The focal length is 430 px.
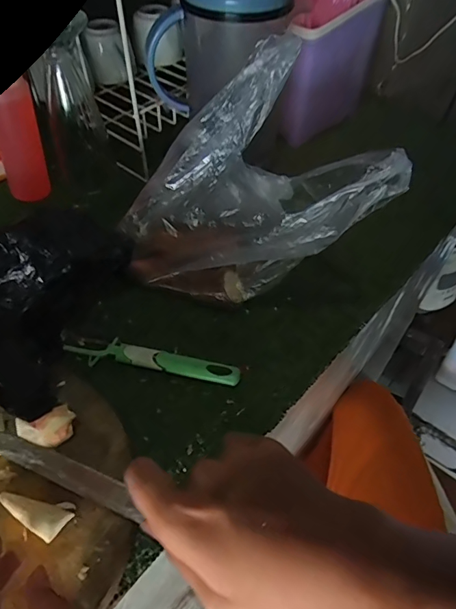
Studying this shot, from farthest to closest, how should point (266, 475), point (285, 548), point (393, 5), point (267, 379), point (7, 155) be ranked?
point (393, 5) > point (7, 155) > point (267, 379) > point (266, 475) > point (285, 548)

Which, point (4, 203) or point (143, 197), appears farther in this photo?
point (4, 203)

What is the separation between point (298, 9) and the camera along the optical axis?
54.0 cm

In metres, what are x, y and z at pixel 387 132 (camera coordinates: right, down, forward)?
(0.328, -0.351, 0.883)

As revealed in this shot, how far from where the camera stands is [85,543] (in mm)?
287

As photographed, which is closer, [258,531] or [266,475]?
[258,531]

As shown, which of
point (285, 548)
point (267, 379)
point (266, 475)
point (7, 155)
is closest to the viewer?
point (285, 548)

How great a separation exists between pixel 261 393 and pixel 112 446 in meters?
0.131

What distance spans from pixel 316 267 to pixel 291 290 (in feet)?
0.140

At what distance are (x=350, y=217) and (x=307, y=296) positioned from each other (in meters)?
0.144

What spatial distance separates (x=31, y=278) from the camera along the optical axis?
1.188 feet

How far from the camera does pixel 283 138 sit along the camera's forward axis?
2.038 feet

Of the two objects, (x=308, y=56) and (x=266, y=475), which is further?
(x=308, y=56)

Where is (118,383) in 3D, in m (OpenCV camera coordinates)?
(-0.097, 0.070, 0.383)

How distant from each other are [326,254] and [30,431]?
1.109ft

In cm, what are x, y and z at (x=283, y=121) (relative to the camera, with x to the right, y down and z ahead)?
(7.8, -25.7, 60.4)

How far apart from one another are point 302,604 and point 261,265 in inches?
10.59

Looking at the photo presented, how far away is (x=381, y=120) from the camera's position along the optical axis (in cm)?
87.1

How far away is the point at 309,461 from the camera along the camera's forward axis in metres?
0.906

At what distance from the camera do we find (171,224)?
1.303 ft

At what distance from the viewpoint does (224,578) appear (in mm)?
201

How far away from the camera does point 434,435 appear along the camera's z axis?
1.432 meters

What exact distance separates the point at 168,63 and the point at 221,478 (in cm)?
69.6
